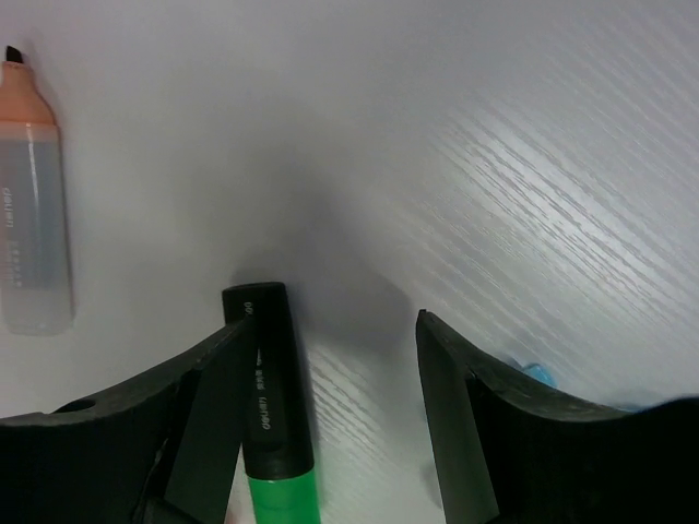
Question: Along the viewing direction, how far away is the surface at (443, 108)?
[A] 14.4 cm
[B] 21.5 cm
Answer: A

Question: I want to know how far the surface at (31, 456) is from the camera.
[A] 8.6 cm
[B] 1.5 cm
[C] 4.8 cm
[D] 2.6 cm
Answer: C

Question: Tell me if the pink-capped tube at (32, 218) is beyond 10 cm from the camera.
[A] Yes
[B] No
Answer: A

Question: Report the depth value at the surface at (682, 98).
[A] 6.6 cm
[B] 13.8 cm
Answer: B

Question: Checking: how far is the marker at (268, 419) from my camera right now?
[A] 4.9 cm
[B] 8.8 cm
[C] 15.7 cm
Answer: C

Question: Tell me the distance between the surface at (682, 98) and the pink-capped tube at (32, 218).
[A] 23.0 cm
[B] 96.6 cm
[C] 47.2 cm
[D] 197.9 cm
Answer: A

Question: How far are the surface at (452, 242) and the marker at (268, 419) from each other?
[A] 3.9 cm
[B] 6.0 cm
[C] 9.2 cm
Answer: C

